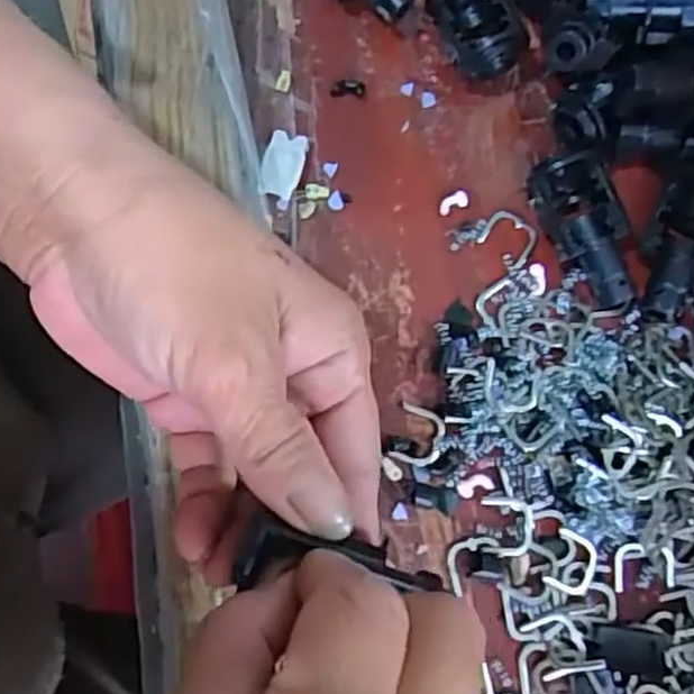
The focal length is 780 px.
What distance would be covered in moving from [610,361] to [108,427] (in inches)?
9.66

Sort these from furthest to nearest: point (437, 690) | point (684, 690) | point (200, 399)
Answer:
point (684, 690), point (200, 399), point (437, 690)

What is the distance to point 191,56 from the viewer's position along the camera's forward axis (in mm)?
255

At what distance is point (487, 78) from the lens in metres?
0.281

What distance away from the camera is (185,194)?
17.3 cm

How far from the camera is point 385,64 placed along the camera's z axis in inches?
11.10

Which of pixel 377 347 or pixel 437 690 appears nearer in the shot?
pixel 437 690

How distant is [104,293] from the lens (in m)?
0.167

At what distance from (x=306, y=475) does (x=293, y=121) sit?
0.143 metres

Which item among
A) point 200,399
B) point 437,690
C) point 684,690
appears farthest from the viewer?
point 684,690

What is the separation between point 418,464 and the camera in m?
0.257

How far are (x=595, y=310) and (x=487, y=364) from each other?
0.149ft

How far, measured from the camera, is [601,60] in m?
0.262

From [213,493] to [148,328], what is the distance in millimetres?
59

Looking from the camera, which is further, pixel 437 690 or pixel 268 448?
pixel 268 448

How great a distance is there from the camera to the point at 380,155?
0.274m

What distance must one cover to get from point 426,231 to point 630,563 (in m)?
0.129

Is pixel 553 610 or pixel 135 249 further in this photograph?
pixel 553 610

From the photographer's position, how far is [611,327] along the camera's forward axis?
27.3 cm

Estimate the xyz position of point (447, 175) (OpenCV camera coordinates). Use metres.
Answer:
(0.036, -0.061, 0.276)

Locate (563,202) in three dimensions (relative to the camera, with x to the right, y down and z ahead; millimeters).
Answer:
(76, -51, 273)

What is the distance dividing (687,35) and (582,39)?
0.040m

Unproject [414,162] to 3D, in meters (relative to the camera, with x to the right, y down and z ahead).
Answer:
(0.024, -0.066, 0.276)
